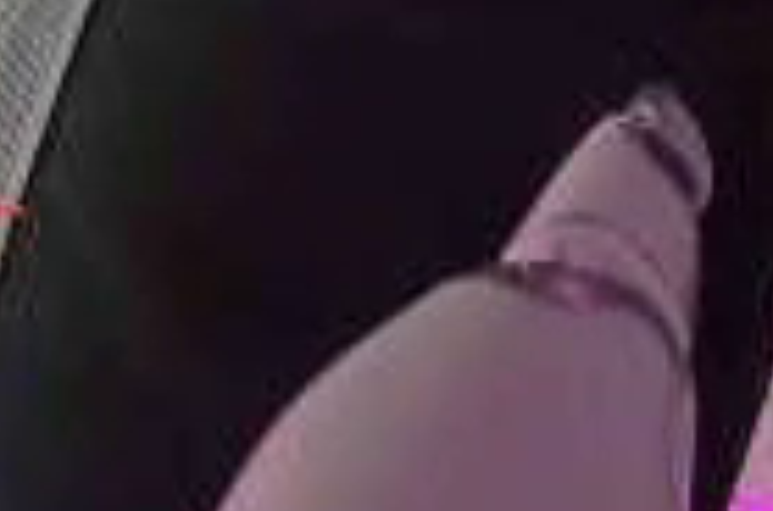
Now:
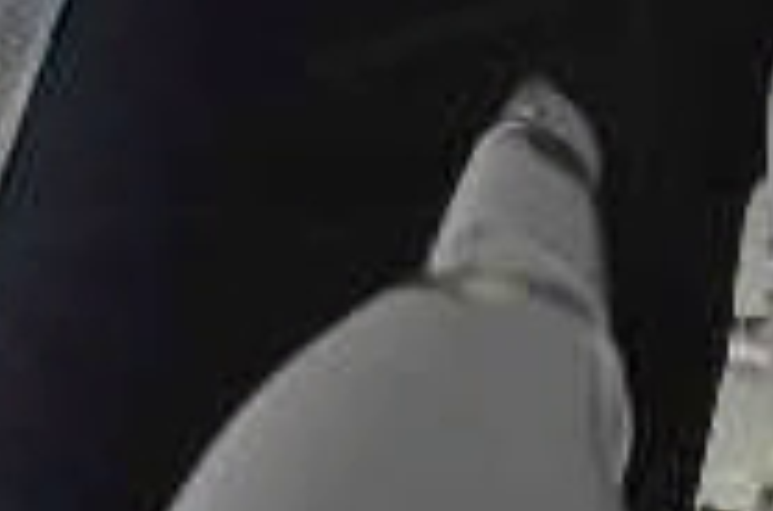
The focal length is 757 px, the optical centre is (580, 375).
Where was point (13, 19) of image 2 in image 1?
out of view
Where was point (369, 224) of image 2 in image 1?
[500, 28]
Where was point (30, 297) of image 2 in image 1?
[144, 47]
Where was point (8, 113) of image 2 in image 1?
out of view
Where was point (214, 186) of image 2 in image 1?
out of view
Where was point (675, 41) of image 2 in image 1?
out of view
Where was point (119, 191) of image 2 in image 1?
out of view
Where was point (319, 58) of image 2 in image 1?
out of view
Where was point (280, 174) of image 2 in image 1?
out of view
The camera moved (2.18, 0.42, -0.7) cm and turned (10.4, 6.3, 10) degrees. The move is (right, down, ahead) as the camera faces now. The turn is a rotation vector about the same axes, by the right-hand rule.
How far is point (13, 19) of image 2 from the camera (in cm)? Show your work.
Match in image 1: out of view, so can't triangulate
Depth by eye: about 132.3 cm
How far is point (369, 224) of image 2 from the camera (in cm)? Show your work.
Match in image 1: (500, 28)
Lens distortion: too large to triangulate
Depth by eye: about 83.5 cm
